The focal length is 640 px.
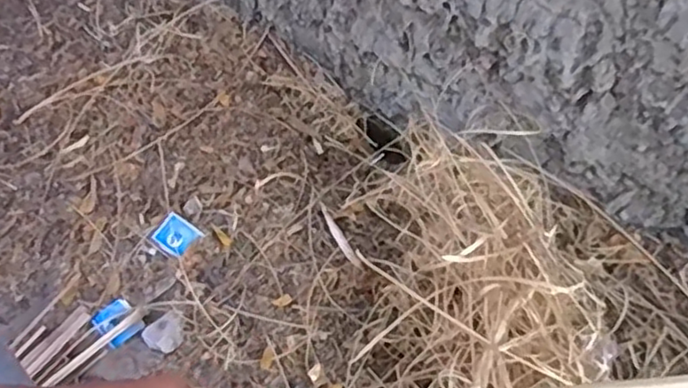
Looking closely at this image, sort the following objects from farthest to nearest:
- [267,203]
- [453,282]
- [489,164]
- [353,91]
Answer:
[353,91], [267,203], [489,164], [453,282]

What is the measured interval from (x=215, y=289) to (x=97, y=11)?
59.0 cm

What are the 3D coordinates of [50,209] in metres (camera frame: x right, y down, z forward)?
(-0.483, 0.027, 1.049)

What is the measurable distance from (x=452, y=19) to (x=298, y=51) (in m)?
0.34

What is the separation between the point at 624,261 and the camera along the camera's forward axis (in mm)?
1005

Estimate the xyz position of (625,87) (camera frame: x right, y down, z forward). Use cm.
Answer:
(38.6, -14.4, 91.0)

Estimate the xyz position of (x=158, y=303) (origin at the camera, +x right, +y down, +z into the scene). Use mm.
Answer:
(-291, 171, 987)

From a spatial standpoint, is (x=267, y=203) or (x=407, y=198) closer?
(x=407, y=198)

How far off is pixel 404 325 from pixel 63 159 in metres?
0.64

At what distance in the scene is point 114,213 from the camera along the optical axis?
1.05 meters

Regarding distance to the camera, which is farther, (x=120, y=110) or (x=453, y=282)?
(x=120, y=110)

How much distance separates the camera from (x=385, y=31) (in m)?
1.08

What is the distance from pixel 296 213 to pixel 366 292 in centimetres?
17.9

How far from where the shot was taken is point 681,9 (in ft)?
2.64

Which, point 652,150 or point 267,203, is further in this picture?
point 267,203

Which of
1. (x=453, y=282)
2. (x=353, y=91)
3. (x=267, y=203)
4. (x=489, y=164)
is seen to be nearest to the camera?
(x=453, y=282)

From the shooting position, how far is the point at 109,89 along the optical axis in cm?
115.3

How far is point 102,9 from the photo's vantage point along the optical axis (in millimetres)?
1216

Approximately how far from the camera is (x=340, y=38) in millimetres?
1147

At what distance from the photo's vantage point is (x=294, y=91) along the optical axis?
1.19 meters

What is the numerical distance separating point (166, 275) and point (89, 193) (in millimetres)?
201

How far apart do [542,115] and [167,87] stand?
25.37 inches

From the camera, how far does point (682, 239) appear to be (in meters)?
1.01
